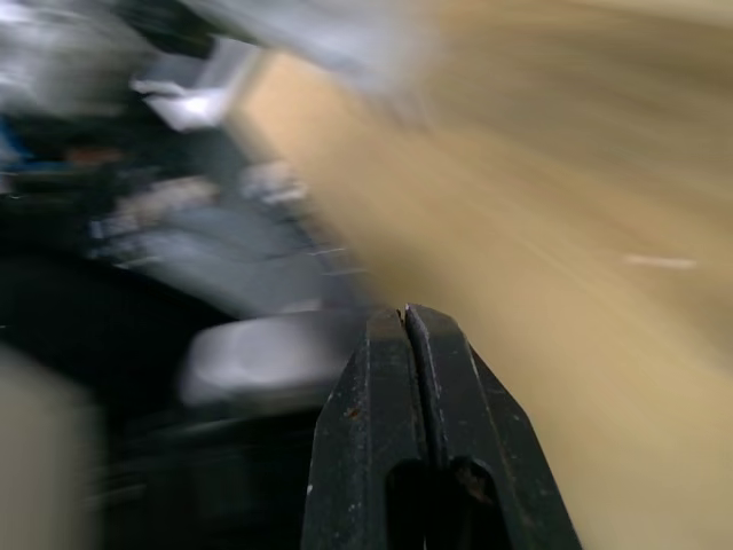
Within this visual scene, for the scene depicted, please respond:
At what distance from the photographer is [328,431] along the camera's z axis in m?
0.064

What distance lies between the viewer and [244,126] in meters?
0.572

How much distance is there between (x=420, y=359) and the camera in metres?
0.073

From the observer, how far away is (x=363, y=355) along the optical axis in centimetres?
7.5

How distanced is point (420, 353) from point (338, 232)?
0.305 m

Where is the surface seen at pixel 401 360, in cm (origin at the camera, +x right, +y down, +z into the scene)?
(0.6, 1.4, 7.3)

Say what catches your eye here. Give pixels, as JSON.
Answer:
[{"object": "table", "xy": [550, 206]}]

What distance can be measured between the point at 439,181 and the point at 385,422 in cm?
27.1

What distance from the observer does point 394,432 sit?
0.060 m

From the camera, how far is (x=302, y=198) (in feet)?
1.400

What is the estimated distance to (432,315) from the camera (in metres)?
0.082

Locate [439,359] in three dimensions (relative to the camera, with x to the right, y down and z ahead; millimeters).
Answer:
(12, 14, 71)

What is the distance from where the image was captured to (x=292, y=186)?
44.6 cm
